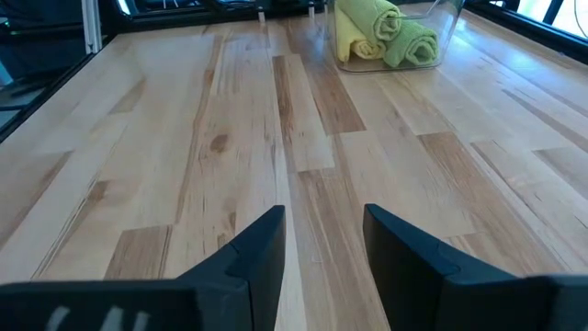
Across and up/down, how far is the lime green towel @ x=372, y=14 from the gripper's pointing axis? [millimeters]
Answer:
You'd move 93 millimeters to the right and 108 millimeters up.
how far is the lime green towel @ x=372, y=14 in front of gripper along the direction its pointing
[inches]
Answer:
13.8 inches forward.
